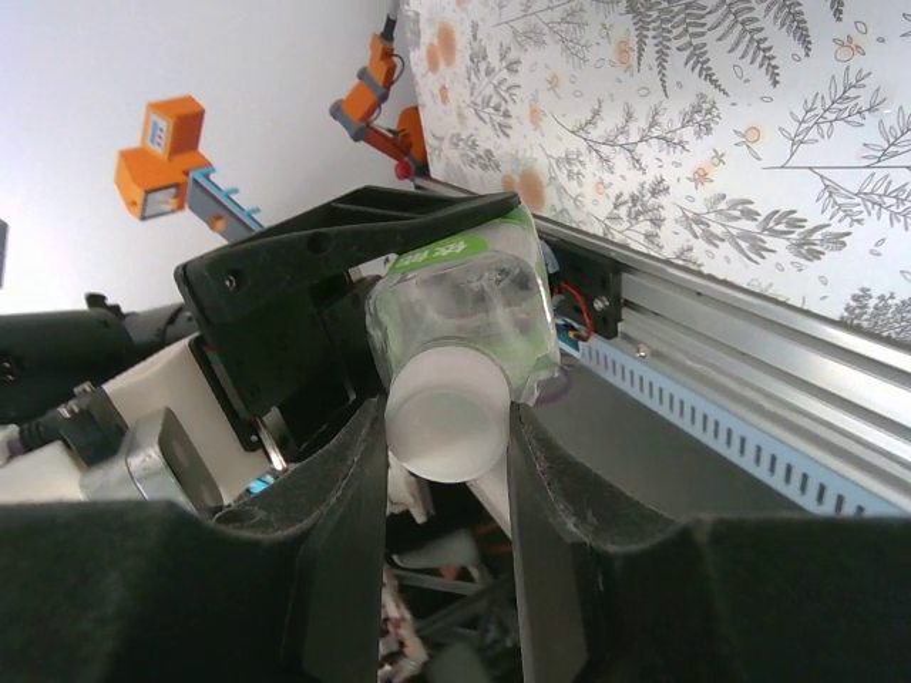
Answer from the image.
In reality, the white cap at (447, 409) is 3 centimeters wide.
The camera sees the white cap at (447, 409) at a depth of 13 centimeters.
